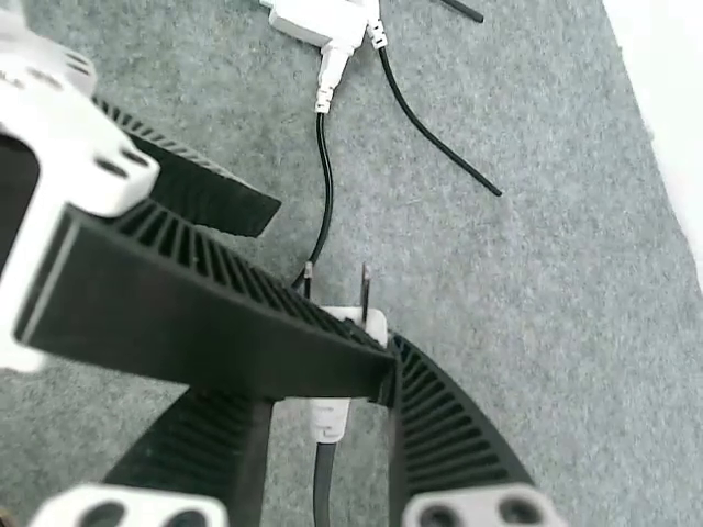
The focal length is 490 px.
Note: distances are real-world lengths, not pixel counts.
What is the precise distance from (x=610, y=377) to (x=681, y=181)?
0.587 feet

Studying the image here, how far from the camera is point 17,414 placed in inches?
8.84

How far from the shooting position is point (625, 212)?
0.405 m

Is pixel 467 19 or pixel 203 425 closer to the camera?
pixel 203 425

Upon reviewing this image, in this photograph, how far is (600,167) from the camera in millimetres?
394

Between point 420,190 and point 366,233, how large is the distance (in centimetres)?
4.9

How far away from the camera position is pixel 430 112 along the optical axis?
32.6 centimetres

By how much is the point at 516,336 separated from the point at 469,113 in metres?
0.160

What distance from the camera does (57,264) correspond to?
7.1cm

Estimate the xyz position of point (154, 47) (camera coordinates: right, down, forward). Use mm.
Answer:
(-106, -110, 253)

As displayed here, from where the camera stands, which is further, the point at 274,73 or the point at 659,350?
the point at 659,350

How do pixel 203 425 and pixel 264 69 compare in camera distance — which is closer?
pixel 203 425

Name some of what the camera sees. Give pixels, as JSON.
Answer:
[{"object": "plug", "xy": [376, 325]}]

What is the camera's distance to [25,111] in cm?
6.8

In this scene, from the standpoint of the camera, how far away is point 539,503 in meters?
0.074

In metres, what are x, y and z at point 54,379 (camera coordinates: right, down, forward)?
(-0.144, 0.054, 0.231)

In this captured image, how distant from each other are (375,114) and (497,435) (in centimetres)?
25.1

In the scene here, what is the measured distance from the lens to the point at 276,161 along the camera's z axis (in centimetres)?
28.0
